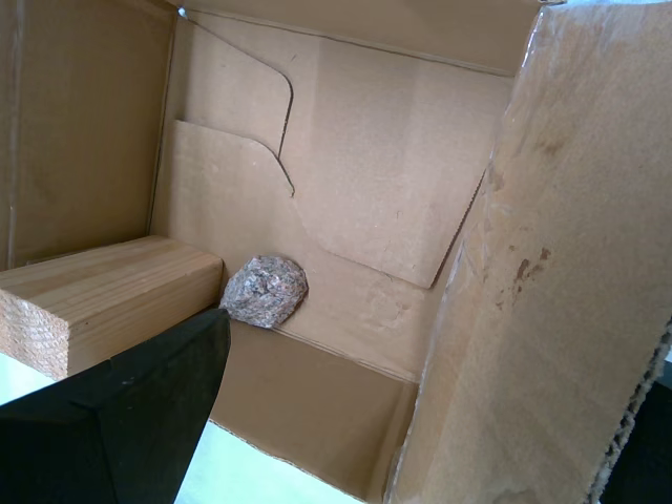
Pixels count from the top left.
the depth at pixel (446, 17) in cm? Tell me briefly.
15.9 cm, roughly.

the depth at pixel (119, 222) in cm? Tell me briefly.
28.4 cm, roughly.

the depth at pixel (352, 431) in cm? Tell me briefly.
21.7 cm, roughly.

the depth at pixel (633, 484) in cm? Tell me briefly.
7.3 cm, roughly.

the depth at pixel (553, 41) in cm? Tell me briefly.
11.4 cm, roughly.

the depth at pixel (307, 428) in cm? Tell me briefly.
21.1 cm, roughly.

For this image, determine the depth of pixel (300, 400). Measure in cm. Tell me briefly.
Approximately 23.1 cm.

